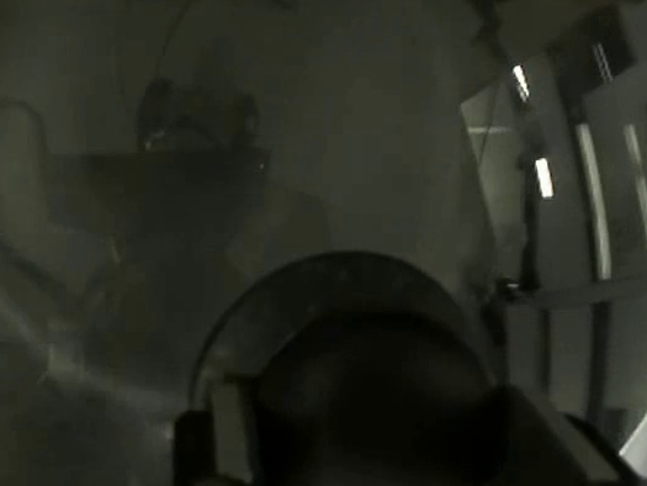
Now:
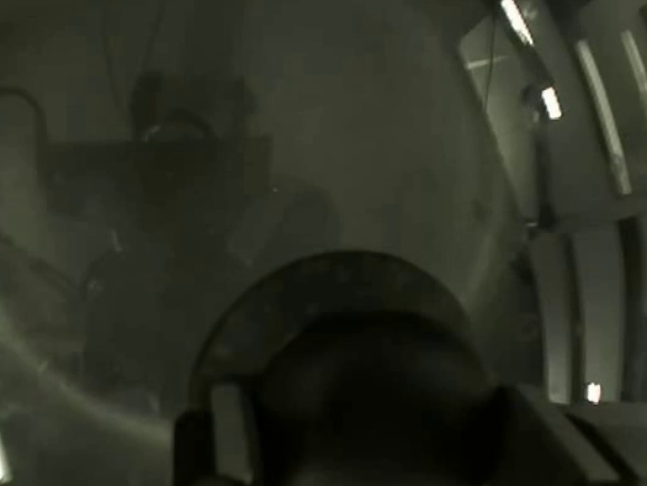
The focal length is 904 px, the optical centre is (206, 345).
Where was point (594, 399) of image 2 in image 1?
hidden
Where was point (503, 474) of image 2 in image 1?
on the gripper
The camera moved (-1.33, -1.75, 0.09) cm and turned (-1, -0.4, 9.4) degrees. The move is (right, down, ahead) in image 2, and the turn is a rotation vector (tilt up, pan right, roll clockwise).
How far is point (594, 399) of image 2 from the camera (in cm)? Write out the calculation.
Same point in image 1: hidden, so can't triangulate
Estimated depth: about 21.8 cm
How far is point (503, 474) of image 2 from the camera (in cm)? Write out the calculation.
Same point in image 1: it moves with the camera, so can't triangulate
Estimated depth: about 16.5 cm
